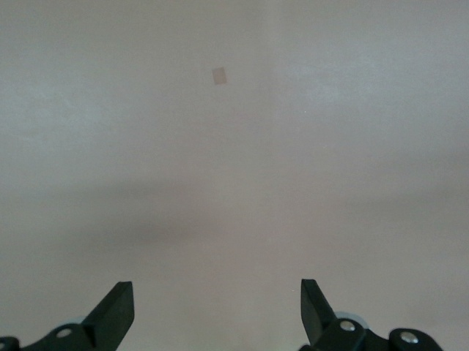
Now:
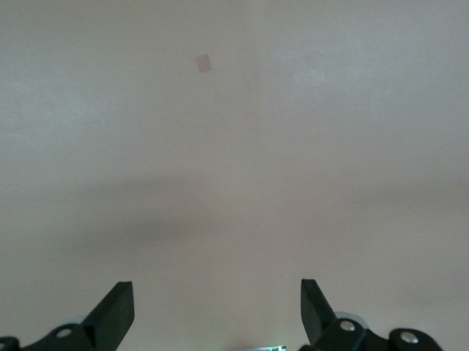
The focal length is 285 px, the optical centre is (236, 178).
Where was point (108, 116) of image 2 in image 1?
[122, 124]
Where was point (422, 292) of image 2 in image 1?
[428, 312]
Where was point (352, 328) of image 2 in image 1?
on the gripper
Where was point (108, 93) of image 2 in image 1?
[123, 101]
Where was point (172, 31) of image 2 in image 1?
[190, 44]
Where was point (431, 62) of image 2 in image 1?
[442, 84]
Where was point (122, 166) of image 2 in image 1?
[132, 174]
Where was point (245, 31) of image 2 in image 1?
[262, 47]
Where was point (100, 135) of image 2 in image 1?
[112, 142]
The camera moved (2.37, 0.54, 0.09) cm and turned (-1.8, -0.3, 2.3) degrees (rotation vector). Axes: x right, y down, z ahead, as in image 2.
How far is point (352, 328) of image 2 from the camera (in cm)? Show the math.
In image 1: it moves with the camera, so can't triangulate
Depth: about 10.0 cm
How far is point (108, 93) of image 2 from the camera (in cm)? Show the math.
In image 1: (123, 101)
Lens distortion: small
With the camera's turn undone = (123, 101) rotated by (1.8, 0.3, -2.3) degrees = (121, 96)
Shift in x = 121 - 108 = 13 px
Pixels from centre = 121 - 236 = -115 px
Depth = (focal length * move right - pixels from centre * move ahead) / shift = (285 * 2.37 - (-115) * 0.09) / 13 = (675.45 - (-10.35)) / 13 = 685.8 / 13 = 52.8 cm
